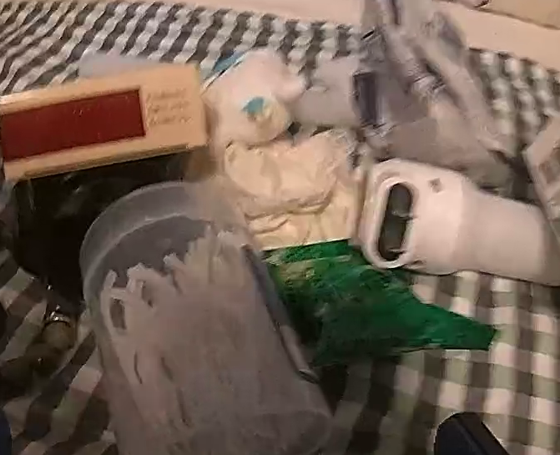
the spot at pixel (483, 353) distance to camera = 189 mm.
the spot at pixel (468, 120) camera distance = 205 mm.
sensor-to-spot at pixel (377, 280) distance = 179 mm.
